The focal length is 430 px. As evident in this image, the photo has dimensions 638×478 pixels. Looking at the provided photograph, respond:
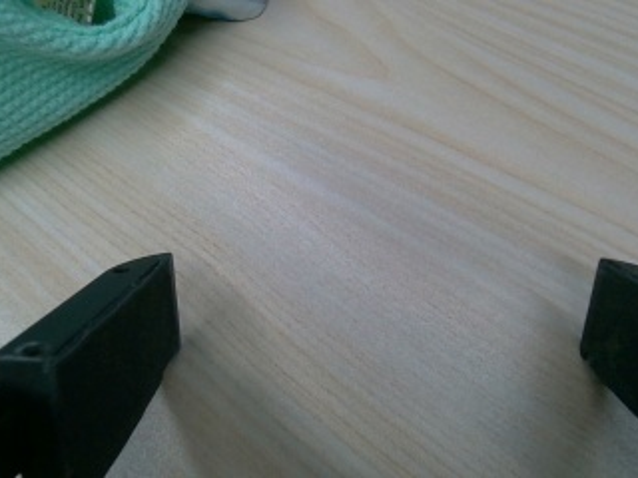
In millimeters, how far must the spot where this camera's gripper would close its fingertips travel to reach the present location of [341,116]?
47

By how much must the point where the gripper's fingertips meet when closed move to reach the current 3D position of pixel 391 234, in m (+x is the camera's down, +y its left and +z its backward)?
(-0.008, -0.005, 0.001)

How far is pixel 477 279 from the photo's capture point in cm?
10.4

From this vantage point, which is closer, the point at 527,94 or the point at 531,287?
the point at 531,287

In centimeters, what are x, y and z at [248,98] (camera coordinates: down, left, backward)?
(-4.3, 2.2, -13.4)

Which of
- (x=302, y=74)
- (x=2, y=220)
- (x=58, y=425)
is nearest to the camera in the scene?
(x=58, y=425)

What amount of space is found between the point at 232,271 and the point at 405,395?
0.164 ft

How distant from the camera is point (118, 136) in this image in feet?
0.424

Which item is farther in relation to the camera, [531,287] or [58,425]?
[531,287]

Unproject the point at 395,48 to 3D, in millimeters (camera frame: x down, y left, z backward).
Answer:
(-63, -26, -142)

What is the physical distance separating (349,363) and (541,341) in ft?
0.145

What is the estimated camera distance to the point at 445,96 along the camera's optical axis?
0.433 feet

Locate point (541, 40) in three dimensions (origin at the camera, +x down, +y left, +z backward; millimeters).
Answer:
(-67, -75, -142)

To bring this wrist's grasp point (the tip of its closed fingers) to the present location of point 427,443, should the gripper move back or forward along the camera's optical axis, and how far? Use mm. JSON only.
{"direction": "back", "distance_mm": 23}

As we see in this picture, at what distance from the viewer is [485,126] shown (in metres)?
0.126

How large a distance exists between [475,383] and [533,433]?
1.5cm

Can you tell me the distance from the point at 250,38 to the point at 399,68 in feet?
0.169

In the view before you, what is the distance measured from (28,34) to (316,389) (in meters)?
0.110

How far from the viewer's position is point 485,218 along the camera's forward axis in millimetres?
112

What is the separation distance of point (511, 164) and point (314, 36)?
7.8 centimetres

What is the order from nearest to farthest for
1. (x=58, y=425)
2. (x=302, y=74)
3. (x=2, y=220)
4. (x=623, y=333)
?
(x=58, y=425)
(x=623, y=333)
(x=2, y=220)
(x=302, y=74)

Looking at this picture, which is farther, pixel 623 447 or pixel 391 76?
pixel 391 76

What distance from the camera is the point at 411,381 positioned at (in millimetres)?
94

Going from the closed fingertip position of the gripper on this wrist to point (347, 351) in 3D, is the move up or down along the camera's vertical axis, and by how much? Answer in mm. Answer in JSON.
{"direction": "down", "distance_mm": 19}

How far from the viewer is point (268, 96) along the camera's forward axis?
0.134m

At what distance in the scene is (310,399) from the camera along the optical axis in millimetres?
94

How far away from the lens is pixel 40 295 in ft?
0.353
